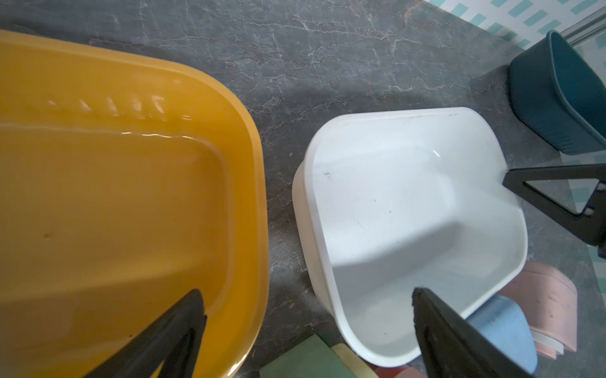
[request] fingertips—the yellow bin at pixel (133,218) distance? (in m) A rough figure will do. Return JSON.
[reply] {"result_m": 0.13}
